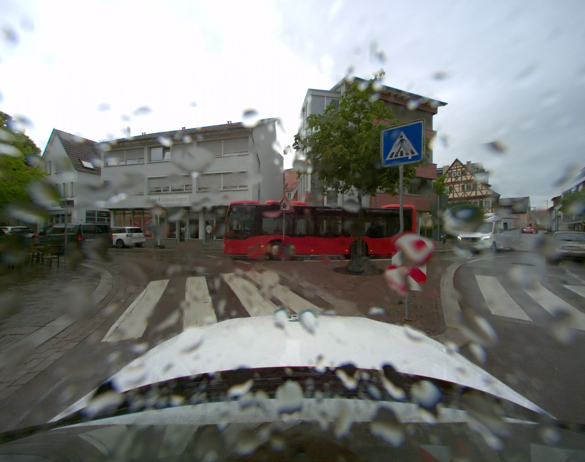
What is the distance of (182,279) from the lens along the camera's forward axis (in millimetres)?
6950

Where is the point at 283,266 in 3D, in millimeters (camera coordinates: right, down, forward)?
(-378, 1437, 9202)

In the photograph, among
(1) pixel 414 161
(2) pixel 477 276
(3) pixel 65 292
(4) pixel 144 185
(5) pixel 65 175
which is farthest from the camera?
(5) pixel 65 175

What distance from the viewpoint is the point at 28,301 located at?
4.72 metres

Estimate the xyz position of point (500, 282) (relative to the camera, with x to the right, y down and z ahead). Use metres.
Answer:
(5.90, 1.45, 6.38)

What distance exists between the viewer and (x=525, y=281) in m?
6.47

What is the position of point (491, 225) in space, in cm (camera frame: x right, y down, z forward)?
(1428, -39, 1611)

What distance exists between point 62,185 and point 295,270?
29.3m

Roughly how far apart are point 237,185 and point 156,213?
8.91 m

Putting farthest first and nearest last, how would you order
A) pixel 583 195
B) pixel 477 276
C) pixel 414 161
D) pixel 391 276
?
pixel 583 195
pixel 477 276
pixel 414 161
pixel 391 276

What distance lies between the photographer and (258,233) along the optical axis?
37.6 ft

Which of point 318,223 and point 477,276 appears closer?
point 477,276

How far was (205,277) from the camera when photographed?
7.42 m

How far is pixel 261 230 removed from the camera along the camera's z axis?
1155 centimetres

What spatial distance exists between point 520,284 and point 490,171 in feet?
222

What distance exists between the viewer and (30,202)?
11.3m

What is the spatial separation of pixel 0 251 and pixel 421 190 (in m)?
28.5

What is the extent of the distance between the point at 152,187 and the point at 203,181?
16.8 ft

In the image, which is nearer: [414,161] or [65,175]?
[414,161]

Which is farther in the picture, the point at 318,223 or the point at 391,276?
the point at 318,223

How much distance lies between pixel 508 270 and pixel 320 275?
7.02 m

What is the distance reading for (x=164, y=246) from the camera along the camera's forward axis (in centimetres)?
1755

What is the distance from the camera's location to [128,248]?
57.0 feet
